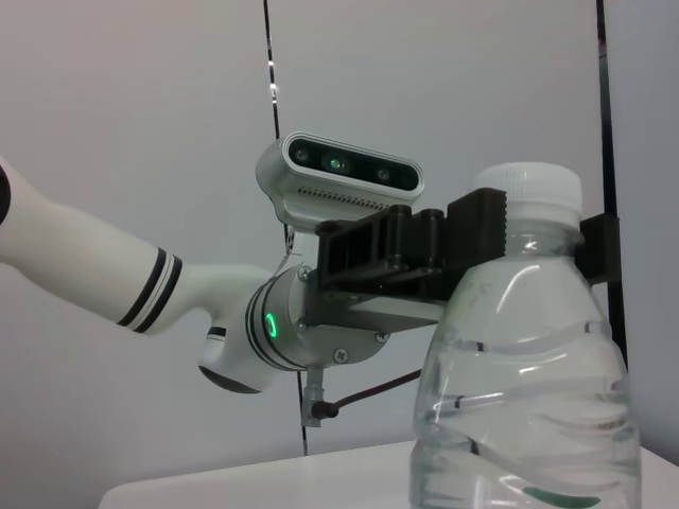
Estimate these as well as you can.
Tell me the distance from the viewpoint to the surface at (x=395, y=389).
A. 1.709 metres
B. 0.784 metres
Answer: B. 0.784 metres
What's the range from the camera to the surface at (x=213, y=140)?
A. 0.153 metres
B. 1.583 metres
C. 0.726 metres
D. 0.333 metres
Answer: C. 0.726 metres
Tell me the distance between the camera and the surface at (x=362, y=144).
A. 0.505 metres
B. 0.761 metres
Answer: B. 0.761 metres
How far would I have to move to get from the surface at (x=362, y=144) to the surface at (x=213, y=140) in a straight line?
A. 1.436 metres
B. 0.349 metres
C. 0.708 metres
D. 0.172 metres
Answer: D. 0.172 metres
